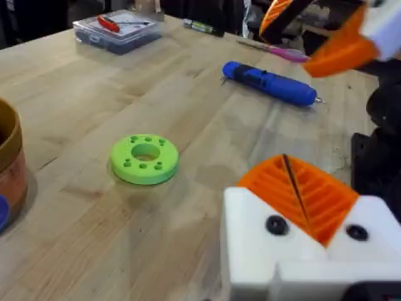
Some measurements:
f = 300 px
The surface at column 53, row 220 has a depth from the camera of 325 mm.
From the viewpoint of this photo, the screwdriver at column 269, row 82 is 622 mm away.
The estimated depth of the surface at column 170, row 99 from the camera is 567 mm.
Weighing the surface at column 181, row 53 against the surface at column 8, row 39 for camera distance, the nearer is the surface at column 181, row 53.
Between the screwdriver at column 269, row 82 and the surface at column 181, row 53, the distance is 248 mm.
